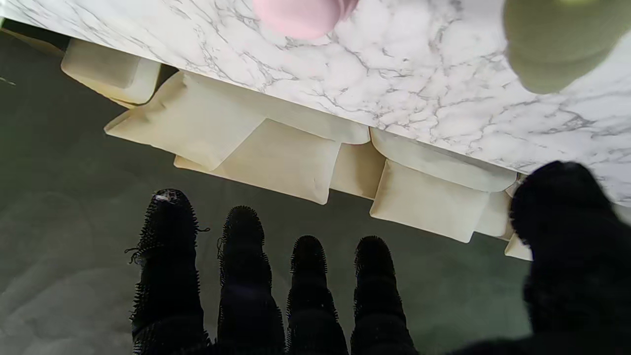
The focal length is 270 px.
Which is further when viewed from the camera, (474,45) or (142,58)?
(142,58)

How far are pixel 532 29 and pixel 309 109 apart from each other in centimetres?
44.8

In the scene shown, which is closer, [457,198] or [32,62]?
[32,62]

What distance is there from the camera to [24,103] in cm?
42.5

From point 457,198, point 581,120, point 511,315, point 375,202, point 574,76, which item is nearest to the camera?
point 574,76

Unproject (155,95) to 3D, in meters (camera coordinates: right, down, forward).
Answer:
(-0.274, -0.153, 0.480)

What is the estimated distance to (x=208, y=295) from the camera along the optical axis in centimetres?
53.4

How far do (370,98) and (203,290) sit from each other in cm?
47.1

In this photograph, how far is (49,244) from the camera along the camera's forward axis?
44.6 cm

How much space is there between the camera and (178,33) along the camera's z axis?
0.327 m

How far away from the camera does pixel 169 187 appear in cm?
50.9

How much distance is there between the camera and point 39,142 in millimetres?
432

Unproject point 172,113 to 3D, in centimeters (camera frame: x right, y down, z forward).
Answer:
(-25.3, -12.5, 49.8)

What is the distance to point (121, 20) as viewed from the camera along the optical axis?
12.89 inches

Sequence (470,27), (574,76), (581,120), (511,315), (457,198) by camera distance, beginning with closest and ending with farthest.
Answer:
(574,76) → (470,27) → (581,120) → (457,198) → (511,315)

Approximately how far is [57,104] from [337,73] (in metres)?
0.463

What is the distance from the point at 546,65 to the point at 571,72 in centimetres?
1.7

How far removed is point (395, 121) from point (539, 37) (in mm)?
303

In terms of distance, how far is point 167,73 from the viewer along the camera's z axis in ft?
1.586

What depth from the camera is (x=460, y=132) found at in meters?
0.425

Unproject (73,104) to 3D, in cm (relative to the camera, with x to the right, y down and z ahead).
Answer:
(-39.4, -12.9, 44.5)

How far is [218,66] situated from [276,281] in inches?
17.28

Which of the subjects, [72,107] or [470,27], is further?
[72,107]
